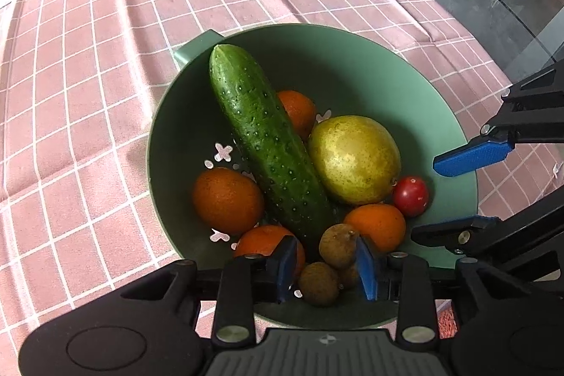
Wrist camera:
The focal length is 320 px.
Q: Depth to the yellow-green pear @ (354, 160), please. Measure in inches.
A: 7.8
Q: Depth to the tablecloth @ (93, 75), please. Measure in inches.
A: 9.2
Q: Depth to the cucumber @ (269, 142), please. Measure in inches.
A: 7.2
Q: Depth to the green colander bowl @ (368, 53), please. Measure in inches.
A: 8.9
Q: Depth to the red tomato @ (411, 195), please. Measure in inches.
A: 8.4
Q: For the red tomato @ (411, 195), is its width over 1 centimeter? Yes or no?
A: yes
